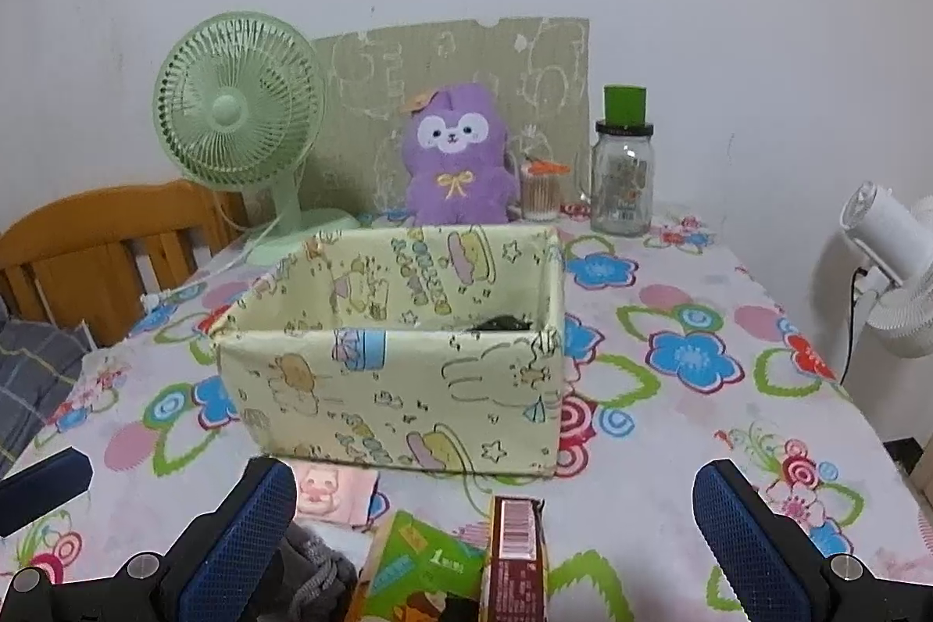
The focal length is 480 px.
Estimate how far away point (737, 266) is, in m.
0.501
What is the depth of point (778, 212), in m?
0.683
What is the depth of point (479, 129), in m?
0.576
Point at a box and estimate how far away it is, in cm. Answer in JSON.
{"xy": [351, 352], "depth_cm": 22.7}
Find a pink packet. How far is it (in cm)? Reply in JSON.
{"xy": [334, 494], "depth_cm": 25.3}
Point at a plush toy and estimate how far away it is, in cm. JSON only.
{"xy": [455, 137], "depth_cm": 57.0}
